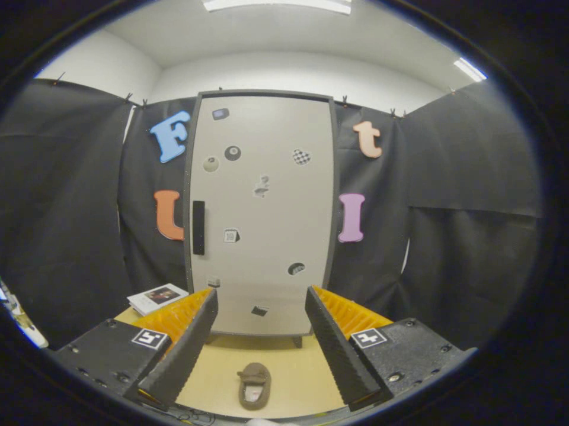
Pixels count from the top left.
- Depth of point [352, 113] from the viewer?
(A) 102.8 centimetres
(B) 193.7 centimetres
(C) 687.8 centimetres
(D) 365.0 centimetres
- A
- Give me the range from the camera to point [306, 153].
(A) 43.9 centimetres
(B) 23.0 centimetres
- A
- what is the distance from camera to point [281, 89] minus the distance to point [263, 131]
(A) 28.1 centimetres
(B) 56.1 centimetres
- B
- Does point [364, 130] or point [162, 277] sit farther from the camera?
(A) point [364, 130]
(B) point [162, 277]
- A
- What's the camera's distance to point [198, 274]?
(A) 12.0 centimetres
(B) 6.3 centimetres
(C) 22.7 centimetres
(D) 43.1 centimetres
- D
